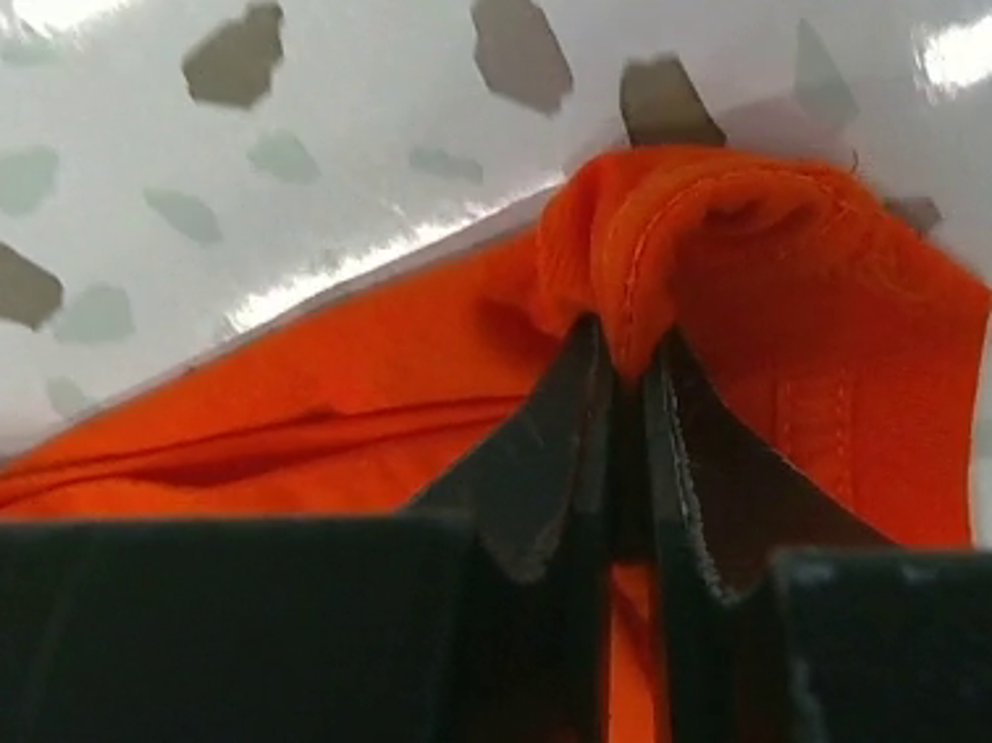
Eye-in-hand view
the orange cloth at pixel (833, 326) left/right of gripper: Right.
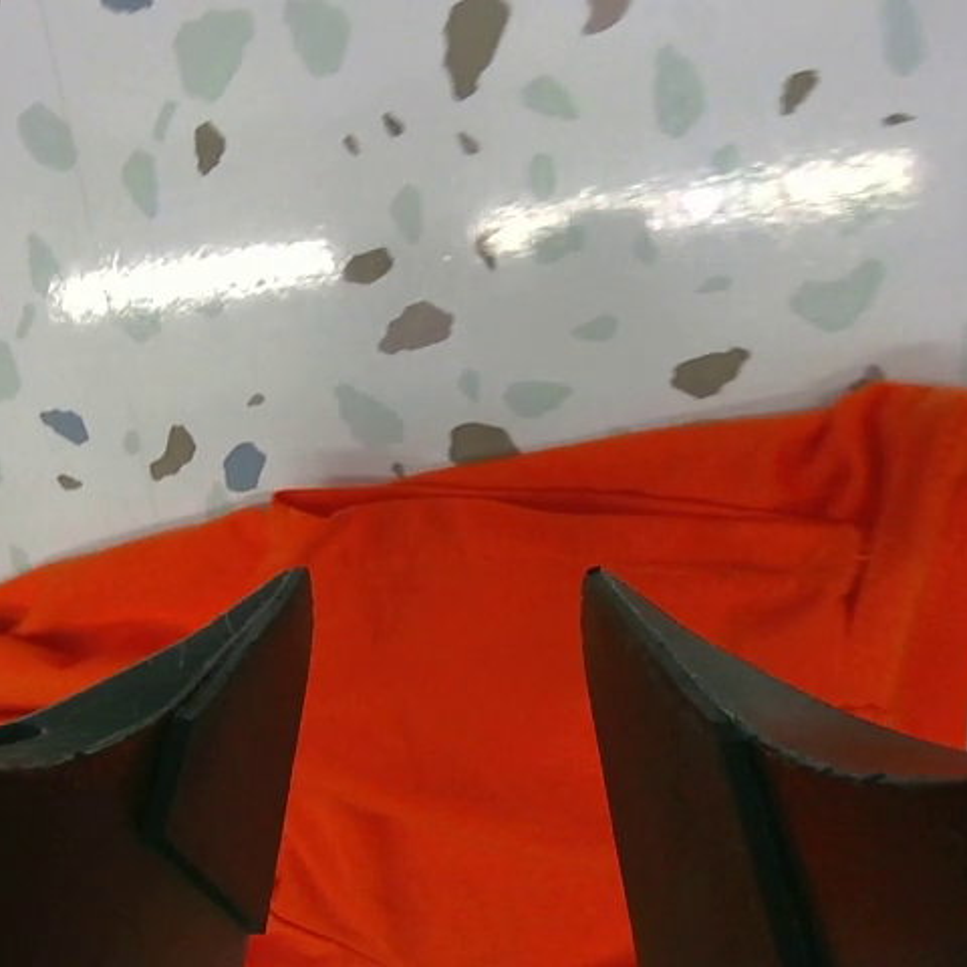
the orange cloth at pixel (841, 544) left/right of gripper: Right.
